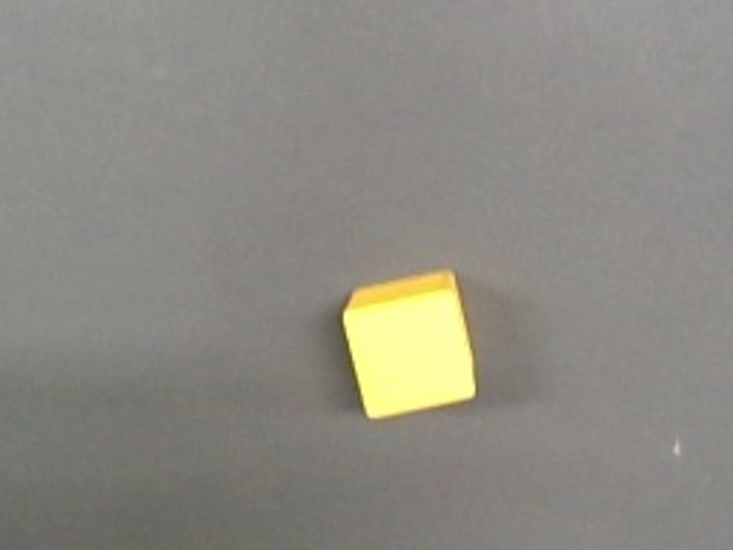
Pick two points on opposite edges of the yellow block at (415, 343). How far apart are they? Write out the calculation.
Actual size ≈ 5.1 cm
Edges: (354, 356), (466, 333)
Apparent size = √((466 − 354)² + (356 − 333)²) = 114 px
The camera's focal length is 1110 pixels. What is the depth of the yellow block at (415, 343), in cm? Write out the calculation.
Distance from the camera = focal length × actual size ÷ apparent size = 1110 × 5.1 ÷ 114 = 49.7 cm
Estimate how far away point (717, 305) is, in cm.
53.8
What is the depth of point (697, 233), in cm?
53.2
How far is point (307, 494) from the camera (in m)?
0.558
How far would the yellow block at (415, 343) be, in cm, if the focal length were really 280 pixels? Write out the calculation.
Distance from the camera = focal length × actual size ÷ apparent size = 280 × 5.1 ÷ 114 = 12.5 cm
